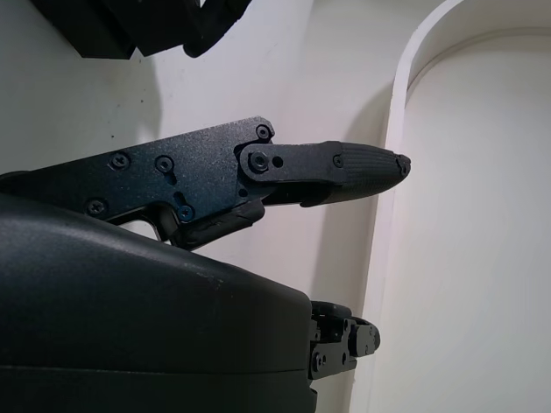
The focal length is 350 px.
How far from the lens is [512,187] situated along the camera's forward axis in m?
0.906

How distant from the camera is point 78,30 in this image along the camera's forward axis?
20.5 centimetres

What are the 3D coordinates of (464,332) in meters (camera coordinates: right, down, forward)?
(0.448, 0.298, 0.795)

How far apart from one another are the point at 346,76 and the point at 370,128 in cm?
20.7

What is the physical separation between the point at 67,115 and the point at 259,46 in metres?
0.419

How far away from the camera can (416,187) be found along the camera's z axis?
95.6 centimetres

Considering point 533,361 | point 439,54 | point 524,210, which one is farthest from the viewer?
point 439,54

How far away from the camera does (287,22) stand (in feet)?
2.336

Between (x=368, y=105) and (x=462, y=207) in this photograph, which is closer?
(x=462, y=207)

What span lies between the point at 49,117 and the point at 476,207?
96.7 cm

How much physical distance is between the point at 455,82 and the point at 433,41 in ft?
0.481

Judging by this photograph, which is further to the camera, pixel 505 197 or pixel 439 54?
pixel 439 54

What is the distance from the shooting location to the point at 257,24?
0.546 metres

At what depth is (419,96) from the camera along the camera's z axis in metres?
1.064

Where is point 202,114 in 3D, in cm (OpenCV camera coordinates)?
(-8.8, -11.2, 42.0)

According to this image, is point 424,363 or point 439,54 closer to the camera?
point 424,363

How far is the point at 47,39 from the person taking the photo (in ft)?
0.675

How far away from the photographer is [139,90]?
29.5cm

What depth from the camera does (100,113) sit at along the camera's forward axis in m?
0.256

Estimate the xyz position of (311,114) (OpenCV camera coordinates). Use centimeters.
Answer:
(11.8, -30.4, 113.1)

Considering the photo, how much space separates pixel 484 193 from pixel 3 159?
1017mm

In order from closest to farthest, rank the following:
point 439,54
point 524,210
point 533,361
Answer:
point 533,361, point 524,210, point 439,54

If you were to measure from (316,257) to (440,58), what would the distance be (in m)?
0.758
